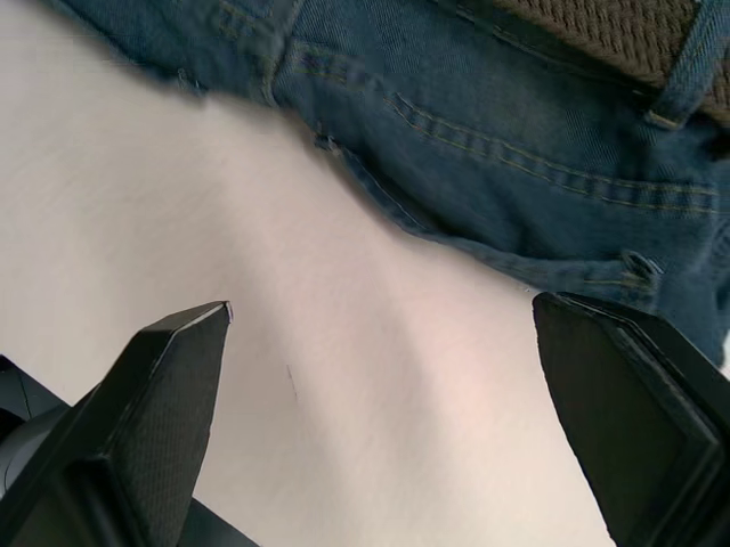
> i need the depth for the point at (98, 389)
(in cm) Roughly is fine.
About 6 cm
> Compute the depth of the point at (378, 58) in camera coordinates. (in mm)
About 178 mm
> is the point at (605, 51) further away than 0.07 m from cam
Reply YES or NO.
YES
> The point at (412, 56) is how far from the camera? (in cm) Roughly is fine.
About 18 cm
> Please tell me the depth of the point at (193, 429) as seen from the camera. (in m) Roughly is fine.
About 0.08 m
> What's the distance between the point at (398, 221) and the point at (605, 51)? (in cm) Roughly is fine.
About 10 cm
